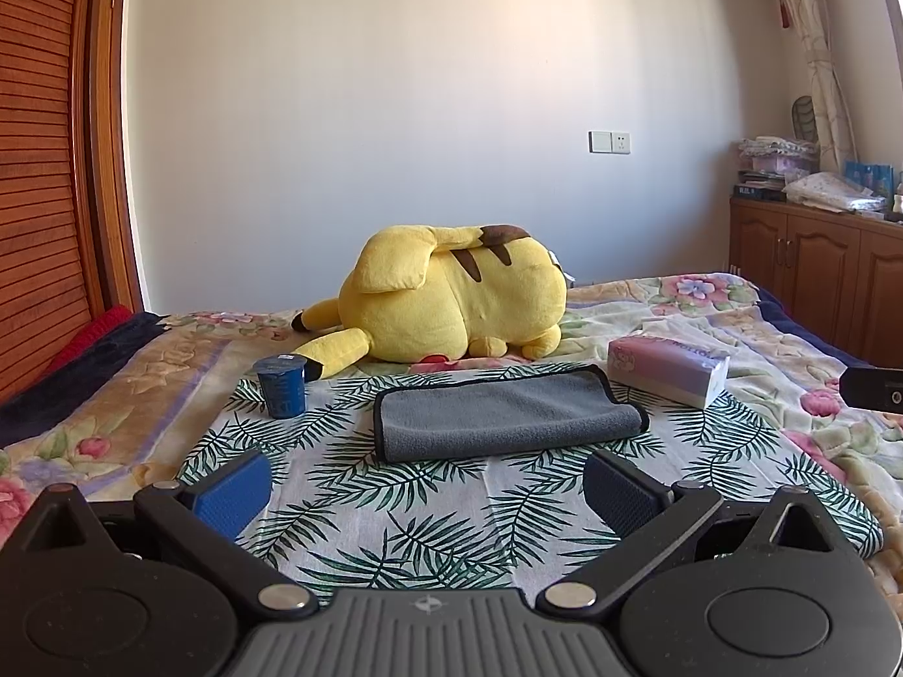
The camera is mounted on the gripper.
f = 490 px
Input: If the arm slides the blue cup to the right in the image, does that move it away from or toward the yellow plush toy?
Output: Toward.
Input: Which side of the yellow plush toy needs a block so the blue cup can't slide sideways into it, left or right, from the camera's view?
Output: Left.
